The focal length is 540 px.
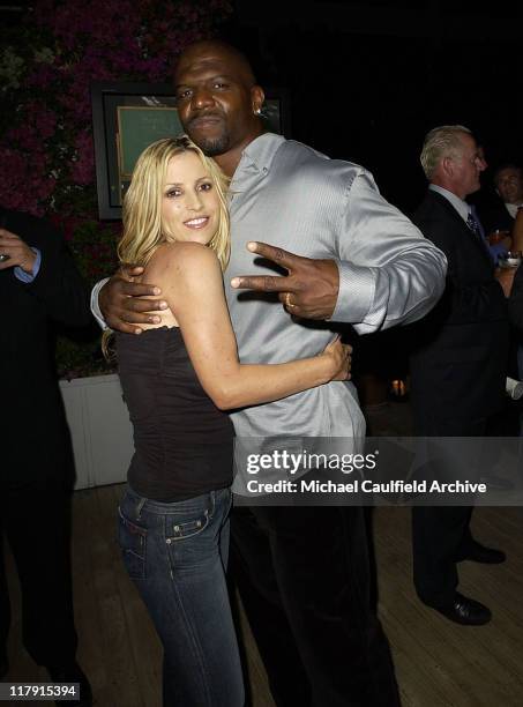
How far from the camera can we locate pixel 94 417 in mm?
4145

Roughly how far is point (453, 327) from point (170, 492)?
162 centimetres

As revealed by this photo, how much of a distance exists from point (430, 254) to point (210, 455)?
0.75 meters

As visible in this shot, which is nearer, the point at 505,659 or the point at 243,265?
the point at 243,265

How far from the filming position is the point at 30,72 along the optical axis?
3.99 m

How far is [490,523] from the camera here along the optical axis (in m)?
3.40

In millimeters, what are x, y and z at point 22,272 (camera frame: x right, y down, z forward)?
(-874, -298, 1989)

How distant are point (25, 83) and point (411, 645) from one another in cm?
436

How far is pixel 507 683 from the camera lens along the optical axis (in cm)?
216

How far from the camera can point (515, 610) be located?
102 inches

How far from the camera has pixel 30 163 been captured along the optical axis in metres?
4.07

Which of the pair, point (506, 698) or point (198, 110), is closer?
point (198, 110)

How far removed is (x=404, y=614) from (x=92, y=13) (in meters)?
4.45

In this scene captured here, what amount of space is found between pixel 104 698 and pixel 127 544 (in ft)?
4.04

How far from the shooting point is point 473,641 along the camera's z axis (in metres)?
2.40

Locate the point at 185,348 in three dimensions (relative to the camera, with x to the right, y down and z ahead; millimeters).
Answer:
(-192, -13, 1371)

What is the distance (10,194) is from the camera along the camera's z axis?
404 cm

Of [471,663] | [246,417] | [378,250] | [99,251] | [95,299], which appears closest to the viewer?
[378,250]

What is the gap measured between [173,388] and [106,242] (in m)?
3.18

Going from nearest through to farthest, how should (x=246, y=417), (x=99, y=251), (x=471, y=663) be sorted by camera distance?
(x=246, y=417) → (x=471, y=663) → (x=99, y=251)

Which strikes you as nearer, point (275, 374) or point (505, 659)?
point (275, 374)

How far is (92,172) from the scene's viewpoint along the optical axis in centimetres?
420

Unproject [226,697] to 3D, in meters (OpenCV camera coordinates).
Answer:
(-0.09, 0.90, 1.43)
